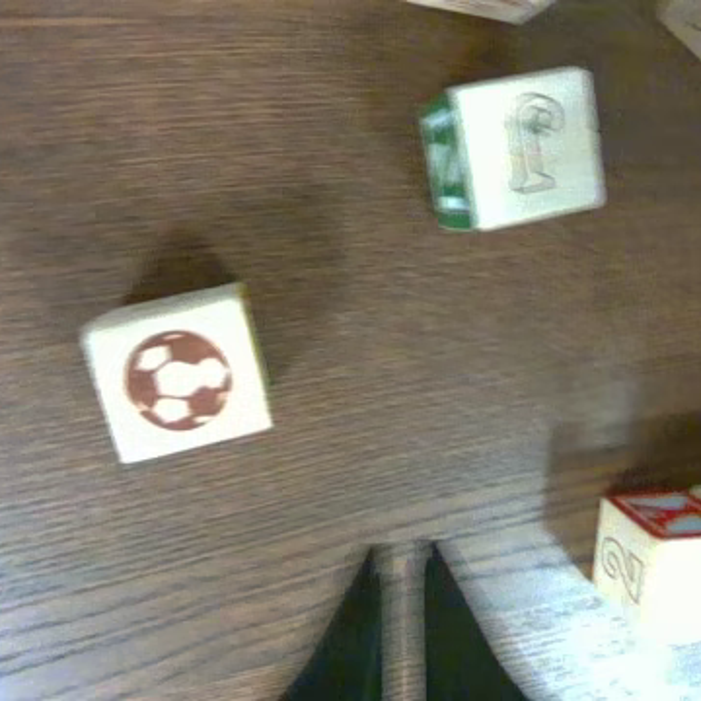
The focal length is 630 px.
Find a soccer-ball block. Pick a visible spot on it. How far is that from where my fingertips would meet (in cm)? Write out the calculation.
Where the fingertips would meet: pixel (402, 576), depth: about 9.5 cm
Soccer-ball block: pixel (170, 349), depth: about 12.8 cm
Ahead = object depth - fingertip depth = 12.8 - 9.5 = 3.3 cm
Right of the fingertips: about -4.7 cm
Down from the fingertips: about -3.4 cm
Straight-line distance = sqrt(ahead^2 + right^2 + down^2) = sqrt(3.3^2 + (-4.7)^2 + (-3.4)^2) = 6.7 cm
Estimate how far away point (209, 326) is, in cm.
12.9
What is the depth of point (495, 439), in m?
0.181
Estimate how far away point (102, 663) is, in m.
0.169
